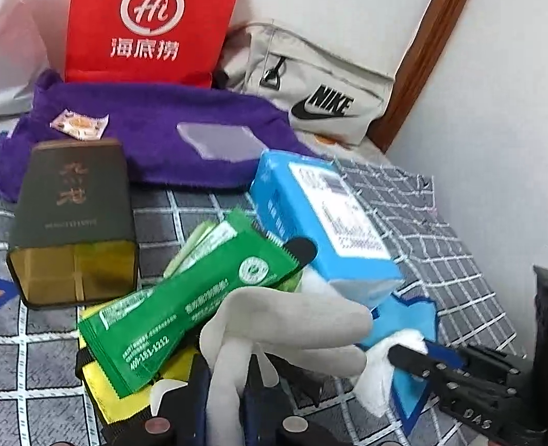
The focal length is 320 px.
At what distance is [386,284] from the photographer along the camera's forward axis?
0.809 feet

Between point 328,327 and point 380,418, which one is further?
point 380,418

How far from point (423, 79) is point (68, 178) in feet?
2.63

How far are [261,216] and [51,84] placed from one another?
33.8 centimetres

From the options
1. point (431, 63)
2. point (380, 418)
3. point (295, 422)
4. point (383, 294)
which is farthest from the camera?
point (431, 63)

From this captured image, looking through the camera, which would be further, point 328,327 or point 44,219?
point 44,219

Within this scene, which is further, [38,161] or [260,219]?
[260,219]

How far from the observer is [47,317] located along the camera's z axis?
6.30 inches

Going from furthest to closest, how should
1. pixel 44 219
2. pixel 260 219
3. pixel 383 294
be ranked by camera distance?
pixel 260 219 → pixel 383 294 → pixel 44 219

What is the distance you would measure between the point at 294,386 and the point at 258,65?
467 mm

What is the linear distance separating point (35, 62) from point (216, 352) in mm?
441

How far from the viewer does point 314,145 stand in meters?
0.53

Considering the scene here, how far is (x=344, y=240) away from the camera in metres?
0.25

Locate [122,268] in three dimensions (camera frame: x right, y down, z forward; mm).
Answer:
(-91, 26, 175)

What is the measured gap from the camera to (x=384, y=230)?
15.24 inches

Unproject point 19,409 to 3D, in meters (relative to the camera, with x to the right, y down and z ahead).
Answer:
(-0.139, 0.098, 0.109)

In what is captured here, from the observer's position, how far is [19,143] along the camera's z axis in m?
0.21

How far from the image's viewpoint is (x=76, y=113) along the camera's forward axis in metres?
0.34

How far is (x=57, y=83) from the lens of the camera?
1.090 feet

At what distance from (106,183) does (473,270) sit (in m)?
0.53

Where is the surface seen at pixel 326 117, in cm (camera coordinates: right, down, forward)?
(9.7, -19.1, 54.6)

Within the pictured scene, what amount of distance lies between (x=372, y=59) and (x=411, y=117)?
180 millimetres

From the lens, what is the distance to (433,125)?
27.04 inches
